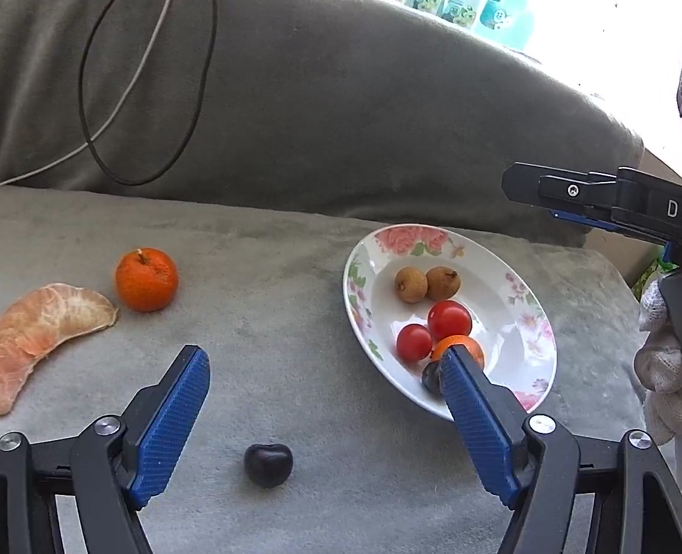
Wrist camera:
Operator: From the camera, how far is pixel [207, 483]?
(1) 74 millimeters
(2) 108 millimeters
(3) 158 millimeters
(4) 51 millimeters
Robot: 3
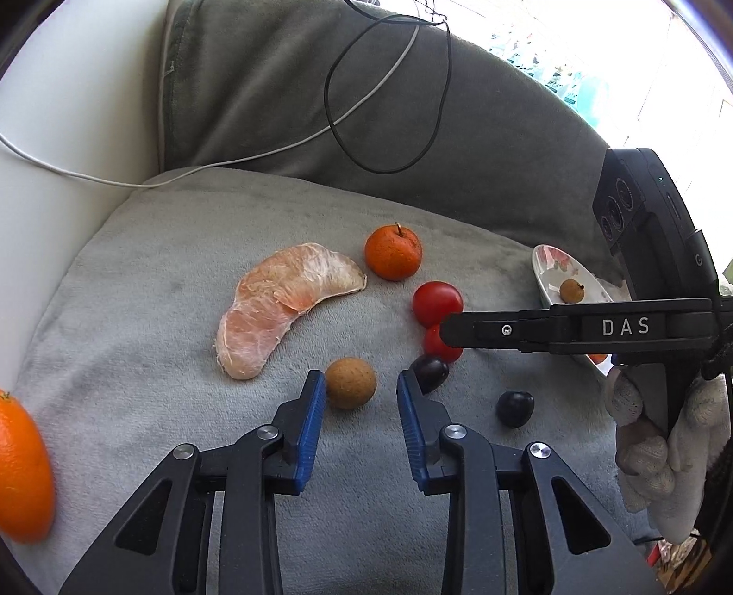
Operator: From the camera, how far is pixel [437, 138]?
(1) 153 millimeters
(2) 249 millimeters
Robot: 2
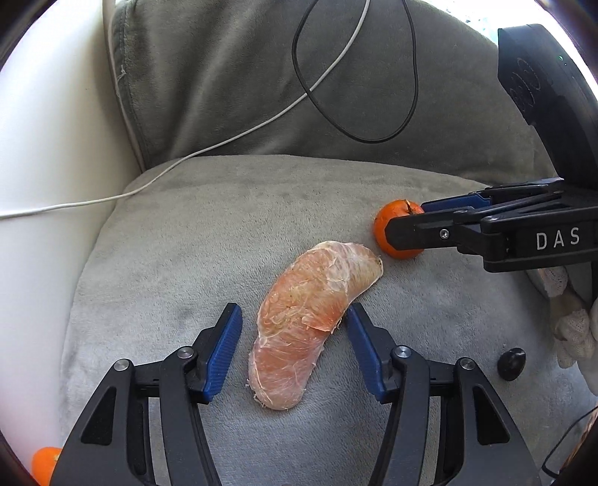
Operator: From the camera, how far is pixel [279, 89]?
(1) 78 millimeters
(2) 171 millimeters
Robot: 2
